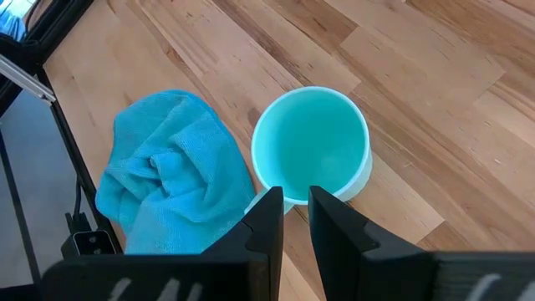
1. Check: the light turquoise mug lies to the left of the end effector? Reply YES or NO.
NO
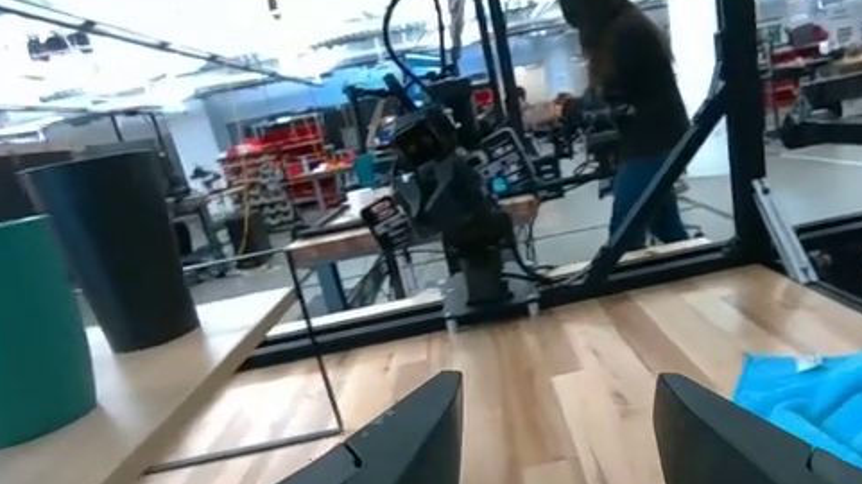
2. Check: the teal cup at (13,334) lies to the left of the end effector? Reply YES or NO.
YES
